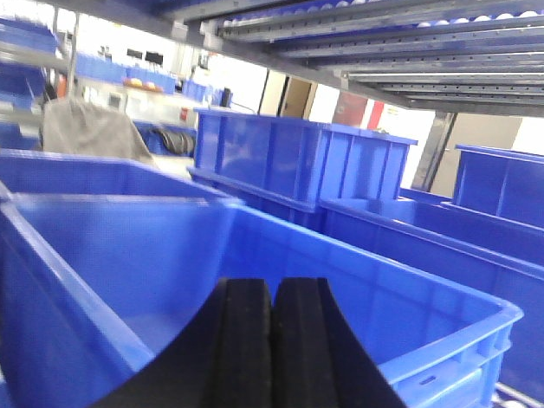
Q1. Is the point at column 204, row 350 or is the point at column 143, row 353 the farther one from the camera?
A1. The point at column 143, row 353

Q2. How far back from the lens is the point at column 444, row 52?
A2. 88 cm

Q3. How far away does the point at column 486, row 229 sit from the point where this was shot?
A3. 95 cm

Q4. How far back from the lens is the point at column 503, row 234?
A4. 92 cm

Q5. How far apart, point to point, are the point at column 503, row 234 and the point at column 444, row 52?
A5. 40 cm

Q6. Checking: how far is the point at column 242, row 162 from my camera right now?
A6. 92 cm

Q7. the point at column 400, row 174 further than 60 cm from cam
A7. Yes

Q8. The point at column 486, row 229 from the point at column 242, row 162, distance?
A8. 56 cm

